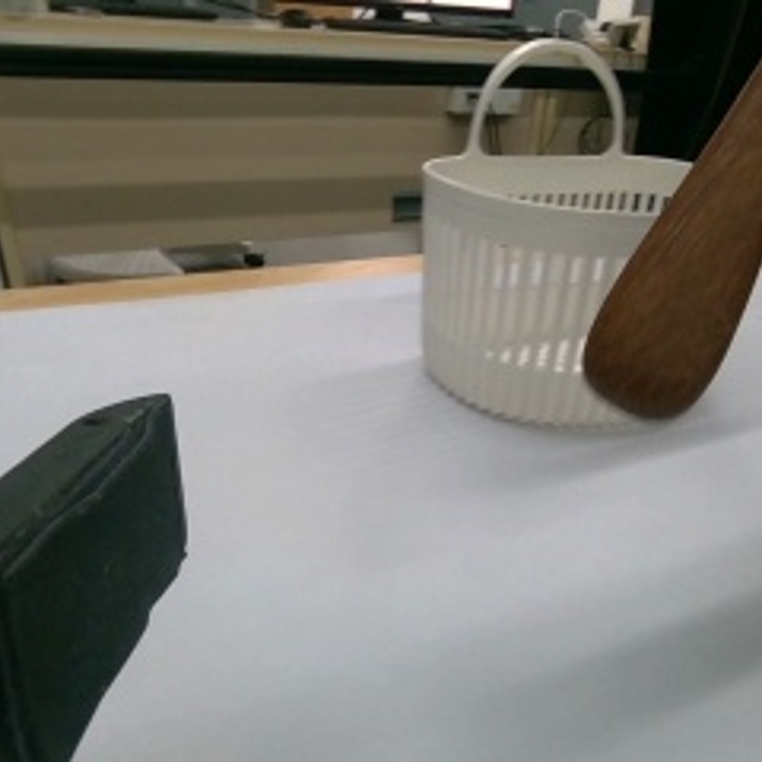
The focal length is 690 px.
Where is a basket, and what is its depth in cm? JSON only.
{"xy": [538, 220], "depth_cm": 26.7}
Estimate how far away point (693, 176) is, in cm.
17.4
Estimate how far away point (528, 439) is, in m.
0.304
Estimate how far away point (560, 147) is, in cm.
166.6
